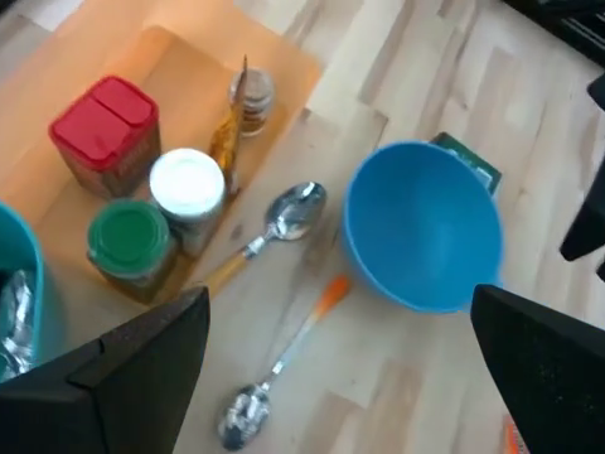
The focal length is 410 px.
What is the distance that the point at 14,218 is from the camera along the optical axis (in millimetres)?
218

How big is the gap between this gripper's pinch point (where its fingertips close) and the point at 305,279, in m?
0.261

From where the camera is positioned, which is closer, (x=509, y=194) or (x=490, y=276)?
(x=490, y=276)

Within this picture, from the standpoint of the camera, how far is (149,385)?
7.4 cm

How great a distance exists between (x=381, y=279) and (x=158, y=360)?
1.031 feet

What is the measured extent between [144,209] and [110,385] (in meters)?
0.192

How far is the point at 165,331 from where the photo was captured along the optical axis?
8.0 cm

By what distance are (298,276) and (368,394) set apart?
4.70 inches

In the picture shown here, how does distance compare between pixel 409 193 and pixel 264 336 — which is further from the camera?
pixel 409 193

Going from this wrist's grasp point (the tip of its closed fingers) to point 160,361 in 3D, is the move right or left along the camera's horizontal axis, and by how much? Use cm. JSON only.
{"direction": "left", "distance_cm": 3.8}

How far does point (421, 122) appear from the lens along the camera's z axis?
460 millimetres

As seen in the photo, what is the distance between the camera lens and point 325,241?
385 millimetres

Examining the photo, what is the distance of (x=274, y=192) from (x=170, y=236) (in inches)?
5.73

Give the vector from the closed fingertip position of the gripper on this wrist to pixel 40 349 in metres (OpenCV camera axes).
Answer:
(-0.146, 0.044, 0.100)

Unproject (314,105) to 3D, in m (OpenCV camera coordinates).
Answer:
(0.012, -0.127, 0.427)

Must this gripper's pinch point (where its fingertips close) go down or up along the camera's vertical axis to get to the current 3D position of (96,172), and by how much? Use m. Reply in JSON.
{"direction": "up", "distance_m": 0.057}

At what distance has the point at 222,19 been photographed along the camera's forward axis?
1.329ft

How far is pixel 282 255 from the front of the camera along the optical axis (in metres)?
0.370

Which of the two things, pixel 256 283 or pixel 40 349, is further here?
pixel 256 283

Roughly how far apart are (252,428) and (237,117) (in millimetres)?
236

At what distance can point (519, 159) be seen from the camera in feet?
1.593

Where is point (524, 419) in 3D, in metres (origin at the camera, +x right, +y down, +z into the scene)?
(0.047, 0.041, 0.086)

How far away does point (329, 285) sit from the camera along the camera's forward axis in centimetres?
37.2

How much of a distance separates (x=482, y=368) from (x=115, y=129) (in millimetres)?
381

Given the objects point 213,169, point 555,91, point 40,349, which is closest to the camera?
point 40,349

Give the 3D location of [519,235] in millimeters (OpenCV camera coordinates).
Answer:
(243, 9, 452)

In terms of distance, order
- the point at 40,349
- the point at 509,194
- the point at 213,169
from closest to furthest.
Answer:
the point at 40,349
the point at 213,169
the point at 509,194
